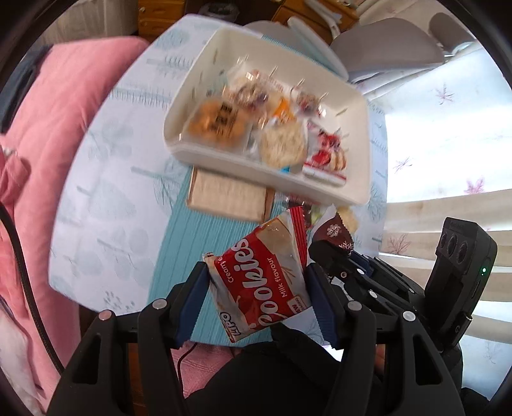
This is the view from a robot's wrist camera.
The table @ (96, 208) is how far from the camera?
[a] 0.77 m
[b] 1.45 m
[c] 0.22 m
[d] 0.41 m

[c] 0.22 m

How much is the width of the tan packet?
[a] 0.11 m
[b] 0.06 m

[b] 0.06 m

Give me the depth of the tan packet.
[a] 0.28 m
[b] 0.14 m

[a] 0.28 m

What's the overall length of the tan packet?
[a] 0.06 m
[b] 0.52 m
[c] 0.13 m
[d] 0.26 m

[c] 0.13 m

